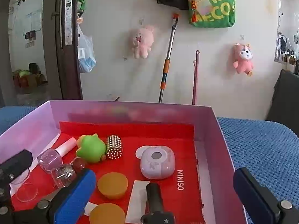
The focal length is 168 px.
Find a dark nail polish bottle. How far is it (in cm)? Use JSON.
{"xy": [158, 218], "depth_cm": 14.1}
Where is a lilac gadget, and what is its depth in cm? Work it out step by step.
Pixel: (157, 162)
Edge pixels: (140, 167), (174, 157)
Size in the image = √((174 − 140)² + (167 − 157)²) = 35 px
Physical size ≈ 4.7 cm
Distance from the camera = focal length × physical size / size in the image = 168 × 4.7 / 35 = 22.6 cm
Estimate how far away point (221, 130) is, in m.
0.191
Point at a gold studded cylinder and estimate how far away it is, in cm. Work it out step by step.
Pixel: (114, 147)
Edge pixels: (113, 134), (113, 159)
Size in the image = 159 − 134 = 25 px
Physical size ≈ 3.8 cm
Distance from the camera = focal length × physical size / size in the image = 168 × 3.8 / 25 = 25.5 cm
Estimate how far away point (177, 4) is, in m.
0.900
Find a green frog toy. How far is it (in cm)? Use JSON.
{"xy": [91, 147], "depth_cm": 22.3}
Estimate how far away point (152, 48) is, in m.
1.151
